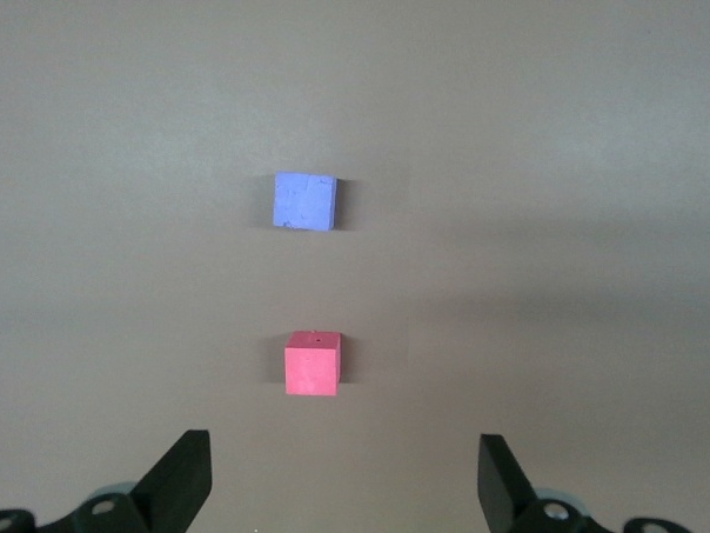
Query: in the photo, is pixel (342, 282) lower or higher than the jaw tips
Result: In the photo, pixel (342, 282) appears higher than the jaw tips.
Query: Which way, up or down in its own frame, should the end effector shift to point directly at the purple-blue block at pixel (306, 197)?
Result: You'd move up.
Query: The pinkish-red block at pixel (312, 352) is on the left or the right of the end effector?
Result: Hmm, left.
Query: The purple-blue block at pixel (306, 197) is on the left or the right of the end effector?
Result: Hmm, left.
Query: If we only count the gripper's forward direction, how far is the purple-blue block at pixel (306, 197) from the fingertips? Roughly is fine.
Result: 13 in in the pointing direction.
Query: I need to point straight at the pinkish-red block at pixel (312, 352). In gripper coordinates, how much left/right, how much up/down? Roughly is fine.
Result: You'd move 2 in left and 2 in down.
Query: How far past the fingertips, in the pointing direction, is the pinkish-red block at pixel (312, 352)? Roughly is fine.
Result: 14 in.
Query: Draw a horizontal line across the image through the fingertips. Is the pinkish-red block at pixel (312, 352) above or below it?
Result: In the image, the pinkish-red block at pixel (312, 352) is above the fingertips.
